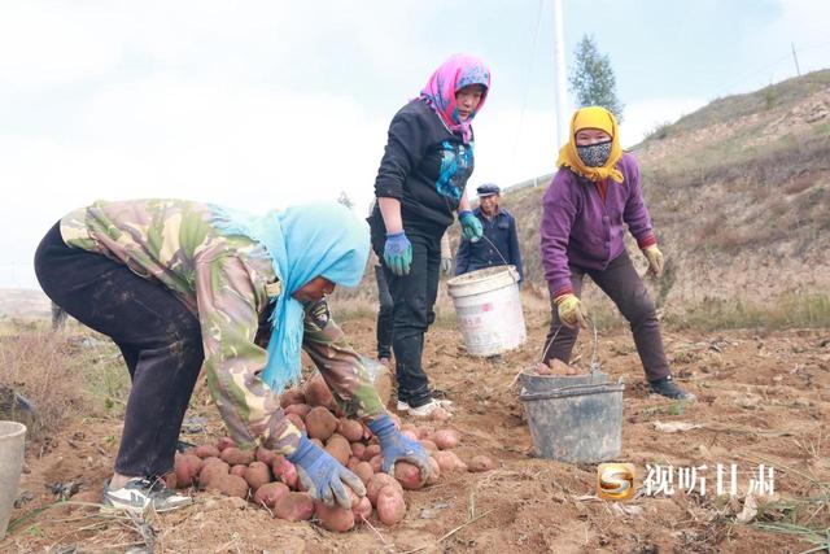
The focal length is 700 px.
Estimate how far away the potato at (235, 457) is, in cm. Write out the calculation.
Edge pixels: (220, 456), (254, 453)
True size ≈ 13.7 cm
Apparent size = √((254 − 220)² + (456 − 453)²) = 34 px
Distance from the camera = focal length × true size / apparent size = 700 × 13.7 / 34 = 282.1 cm
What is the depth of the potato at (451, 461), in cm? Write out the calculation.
Edge pixels: (433, 453), (466, 467)
True size ≈ 14.8 cm
Apparent size = √((466 − 433)² + (467 − 453)²) = 36 px
Distance from the camera = focal length × true size / apparent size = 700 × 14.8 / 36 = 287.8 cm
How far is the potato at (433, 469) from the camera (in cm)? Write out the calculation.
Edge pixels: (432, 457), (429, 484)
True size ≈ 10.8 cm
Apparent size = √((432 − 429)² + (484 − 457)²) = 27 px
Distance from the camera = focal length × true size / apparent size = 700 × 10.8 / 27 = 280.0 cm
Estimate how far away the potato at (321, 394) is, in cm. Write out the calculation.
Edge pixels: (313, 374), (334, 411)
True size ≈ 19.6 cm
Apparent size = √((334 − 313)² + (411 − 374)²) = 43 px
Distance from the camera = focal length × true size / apparent size = 700 × 19.6 / 43 = 319.1 cm
